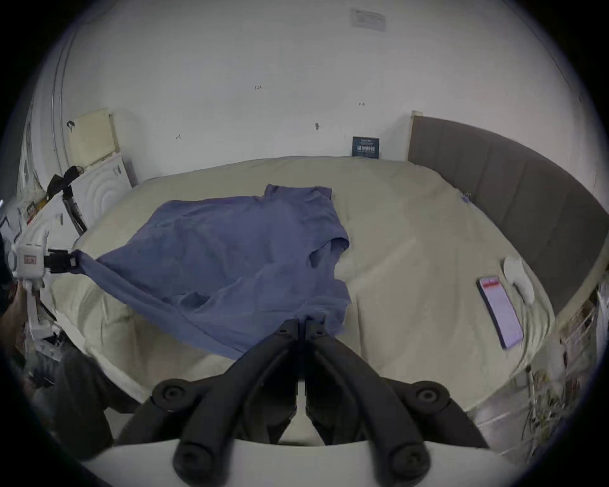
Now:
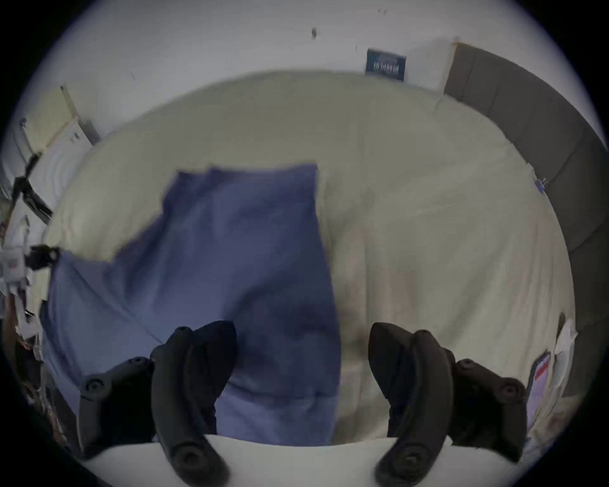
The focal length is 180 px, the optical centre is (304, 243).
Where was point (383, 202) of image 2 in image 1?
[355, 219]
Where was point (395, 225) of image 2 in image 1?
[360, 224]
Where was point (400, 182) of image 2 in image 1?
[362, 213]
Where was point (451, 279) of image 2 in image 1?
[386, 237]
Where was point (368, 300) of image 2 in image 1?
[352, 242]
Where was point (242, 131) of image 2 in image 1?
hidden
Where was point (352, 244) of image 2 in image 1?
[345, 230]
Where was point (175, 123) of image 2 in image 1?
[241, 188]
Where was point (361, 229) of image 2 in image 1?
[348, 226]
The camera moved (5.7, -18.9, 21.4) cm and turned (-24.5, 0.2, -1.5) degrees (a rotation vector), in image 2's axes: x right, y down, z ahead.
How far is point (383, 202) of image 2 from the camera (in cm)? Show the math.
Same point in image 1: (355, 219)
Lens distortion: too large to triangulate
Depth by eye ≈ 14.7 cm
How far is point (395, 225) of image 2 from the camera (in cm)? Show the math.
Same point in image 1: (360, 224)
Lens distortion: too large to triangulate
Depth by eye ≈ 13.7 cm
